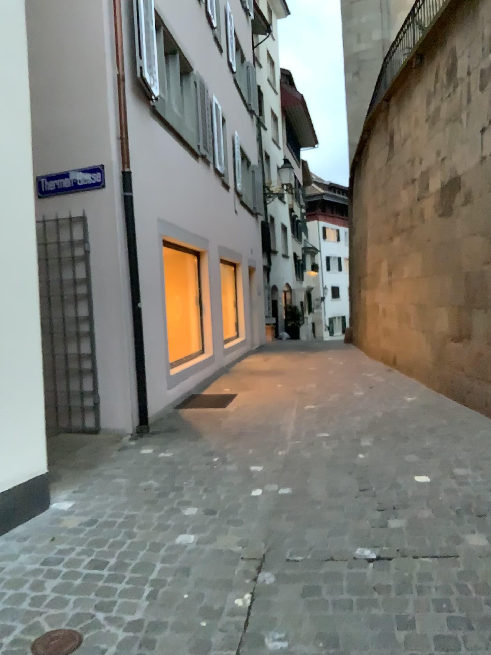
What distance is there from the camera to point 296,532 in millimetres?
2971

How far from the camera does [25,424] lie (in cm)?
320

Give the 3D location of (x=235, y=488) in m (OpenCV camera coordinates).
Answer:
(-0.06, 1.12, 3.66)

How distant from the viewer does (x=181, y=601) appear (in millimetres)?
2373

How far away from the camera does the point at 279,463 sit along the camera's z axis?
416 cm

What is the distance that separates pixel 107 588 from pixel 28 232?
6.50 feet

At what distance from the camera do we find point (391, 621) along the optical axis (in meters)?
2.14

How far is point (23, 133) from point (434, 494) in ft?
10.7

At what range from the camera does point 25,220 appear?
320cm

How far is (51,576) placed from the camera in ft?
8.40

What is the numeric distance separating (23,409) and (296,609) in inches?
74.5

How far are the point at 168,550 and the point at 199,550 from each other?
0.52 feet

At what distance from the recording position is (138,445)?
477 centimetres

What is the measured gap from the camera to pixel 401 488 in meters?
3.45

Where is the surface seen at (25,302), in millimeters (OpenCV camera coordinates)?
(-1279, -107, 3203)

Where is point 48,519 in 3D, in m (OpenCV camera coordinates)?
(-1.13, 1.15, 3.16)

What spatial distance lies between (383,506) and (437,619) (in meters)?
1.07
